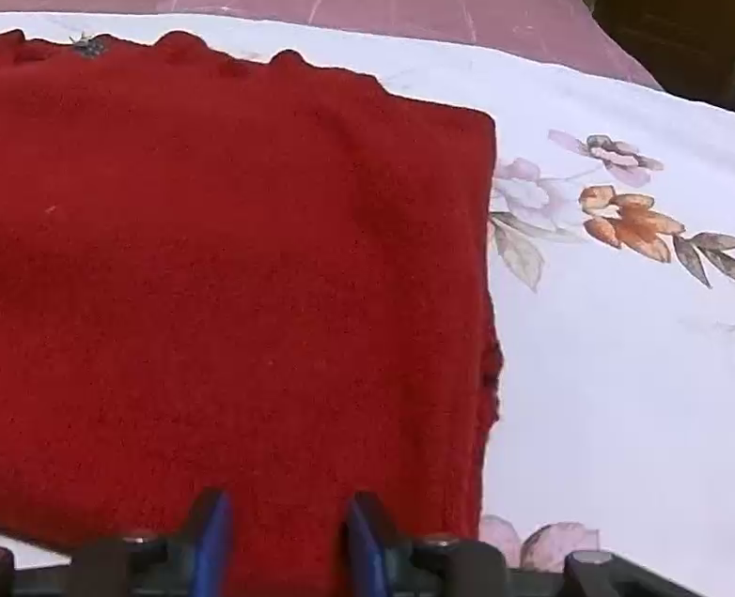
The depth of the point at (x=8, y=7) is 138.9cm.
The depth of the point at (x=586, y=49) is 132.0cm.
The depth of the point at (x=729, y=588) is 16.3cm.
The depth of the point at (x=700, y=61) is 299.8cm.
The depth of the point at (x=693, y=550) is 17.2cm.
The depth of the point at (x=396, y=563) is 10.0cm.
